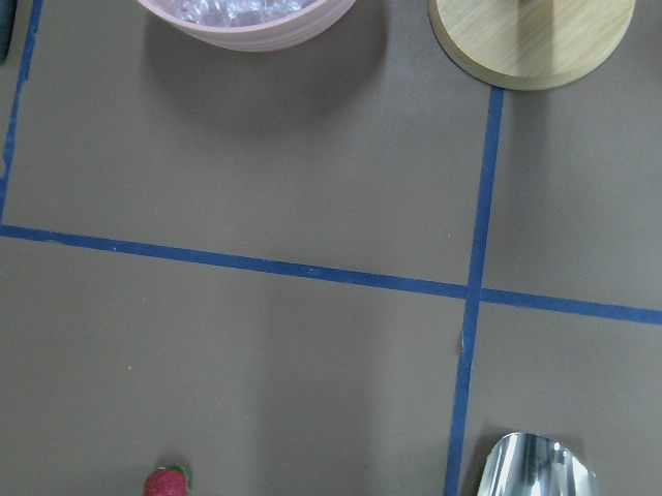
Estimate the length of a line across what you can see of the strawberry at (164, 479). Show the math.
Real size ~ 3.2 cm
Opposite edges: (146, 479), (190, 479)
Apparent size = 190 - 146 = 44 px
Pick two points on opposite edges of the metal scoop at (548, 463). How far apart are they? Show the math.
Real size ~ 6.6 cm
Opposite edges: (485, 463), (583, 463)
Apparent size = 583 - 485 = 98 px
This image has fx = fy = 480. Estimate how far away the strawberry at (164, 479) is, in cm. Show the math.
Depth = focal length * real size / apparent size = 480 * 3.2 / 44 = 34.9 cm
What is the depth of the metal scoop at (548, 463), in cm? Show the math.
Depth = focal length * real size / apparent size = 480 * 6.6 / 98 = 32.3 cm
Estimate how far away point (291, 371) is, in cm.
36.9
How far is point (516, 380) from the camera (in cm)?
34.8
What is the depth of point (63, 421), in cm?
38.9
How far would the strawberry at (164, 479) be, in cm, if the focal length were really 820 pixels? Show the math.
Depth = focal length * real size / apparent size = 820 * 3.2 / 44 = 59.6 cm
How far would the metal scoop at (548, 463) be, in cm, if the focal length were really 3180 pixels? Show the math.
Depth = focal length * real size / apparent size = 3180 * 6.6 / 98 = 214.2 cm
